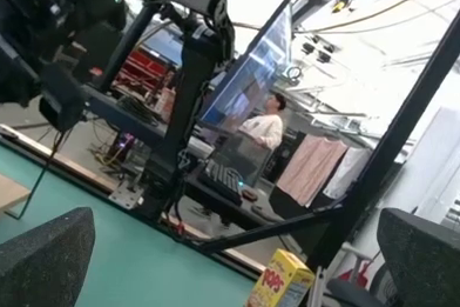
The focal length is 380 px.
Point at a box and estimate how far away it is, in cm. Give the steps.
Location: (285, 281)
Opposite edges: (258, 281), (297, 305)
Apparent size = √((297 - 258)² + (305 - 281)²) = 46 px
Real size ≈ 7.0 cm
Depth = focal length × real size / apparent size = 380 × 7.0 / 46 = 57.8 cm
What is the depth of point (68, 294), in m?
0.091
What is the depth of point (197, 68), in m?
0.647
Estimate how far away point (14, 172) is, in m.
0.667
